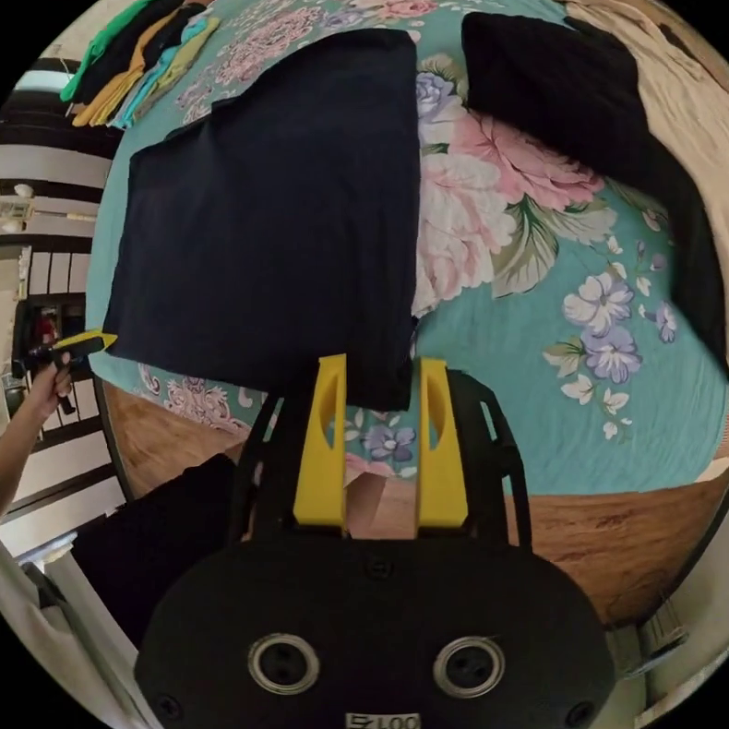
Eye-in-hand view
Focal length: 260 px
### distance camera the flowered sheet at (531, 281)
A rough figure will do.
146mm

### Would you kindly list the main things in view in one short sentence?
There is a floral sheet, a dark navy cloth, a black garment, beige fabric, a row of colourful folded clothes, and a hand holding another gripper.

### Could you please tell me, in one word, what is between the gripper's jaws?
Fabric

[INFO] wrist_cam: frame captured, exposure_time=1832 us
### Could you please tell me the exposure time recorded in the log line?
1832 us

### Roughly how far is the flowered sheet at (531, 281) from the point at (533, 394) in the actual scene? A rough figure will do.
76mm

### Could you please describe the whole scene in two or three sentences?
A black gripper with yellow jaws reaches over a teal floral sheet, where a dark navy cloth is spread out. A black garment and beige fabric lie to the right, and a row of colourful folded clothes sits at the top left. At the left edge, a hand holds a second device with a yellow tip.

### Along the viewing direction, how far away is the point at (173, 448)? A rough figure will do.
1352mm

